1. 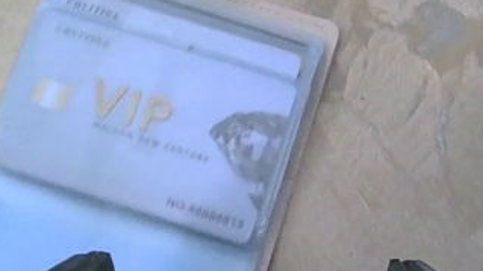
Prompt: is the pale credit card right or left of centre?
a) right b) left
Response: b)

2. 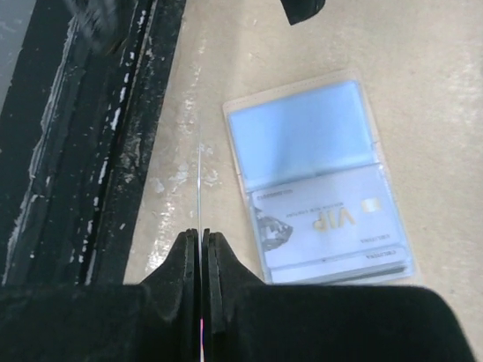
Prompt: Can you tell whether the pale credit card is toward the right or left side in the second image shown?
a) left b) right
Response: b)

